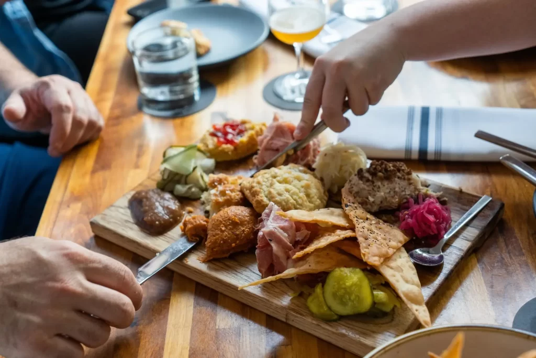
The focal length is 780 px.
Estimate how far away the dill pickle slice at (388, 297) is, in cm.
62.5
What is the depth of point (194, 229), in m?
0.709
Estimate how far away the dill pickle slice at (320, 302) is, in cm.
62.8
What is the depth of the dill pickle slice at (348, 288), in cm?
61.7
